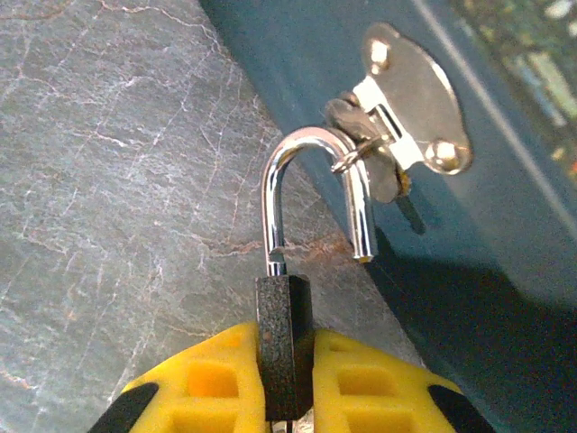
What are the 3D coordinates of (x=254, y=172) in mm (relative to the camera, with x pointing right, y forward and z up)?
(-11, 108, 12)

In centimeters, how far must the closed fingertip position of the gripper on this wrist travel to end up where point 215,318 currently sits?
2.3

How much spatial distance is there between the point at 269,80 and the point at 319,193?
0.036 m

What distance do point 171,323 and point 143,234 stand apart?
0.085ft

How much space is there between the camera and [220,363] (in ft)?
0.236

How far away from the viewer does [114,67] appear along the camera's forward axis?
4.19 inches

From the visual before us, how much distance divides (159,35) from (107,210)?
5.7cm

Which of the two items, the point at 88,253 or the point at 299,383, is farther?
the point at 88,253

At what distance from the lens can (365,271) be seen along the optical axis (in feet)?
0.353

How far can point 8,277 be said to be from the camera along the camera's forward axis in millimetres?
92

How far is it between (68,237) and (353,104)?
0.276 ft

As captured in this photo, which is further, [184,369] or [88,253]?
[88,253]

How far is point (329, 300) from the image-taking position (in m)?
0.105

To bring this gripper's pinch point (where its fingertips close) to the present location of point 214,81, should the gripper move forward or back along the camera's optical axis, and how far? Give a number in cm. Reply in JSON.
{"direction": "forward", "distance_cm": 1.7}

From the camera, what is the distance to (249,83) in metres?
0.112

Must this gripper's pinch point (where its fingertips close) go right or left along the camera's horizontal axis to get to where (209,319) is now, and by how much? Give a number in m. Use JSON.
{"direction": "left", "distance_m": 0.023}

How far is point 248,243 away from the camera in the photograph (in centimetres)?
10.4

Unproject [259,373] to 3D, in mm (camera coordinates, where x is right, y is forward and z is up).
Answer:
(-7, 71, -32)

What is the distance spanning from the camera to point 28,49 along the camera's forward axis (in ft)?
0.339

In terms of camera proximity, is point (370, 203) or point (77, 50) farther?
point (77, 50)

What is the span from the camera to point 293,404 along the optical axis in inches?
2.77

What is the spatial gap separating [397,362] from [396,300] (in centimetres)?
2.8

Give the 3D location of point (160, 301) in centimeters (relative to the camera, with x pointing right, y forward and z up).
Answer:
(-3.6, 9.7, -2.4)

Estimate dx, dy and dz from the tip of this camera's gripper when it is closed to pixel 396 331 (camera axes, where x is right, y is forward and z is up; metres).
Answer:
(0.031, 0.013, 0.000)
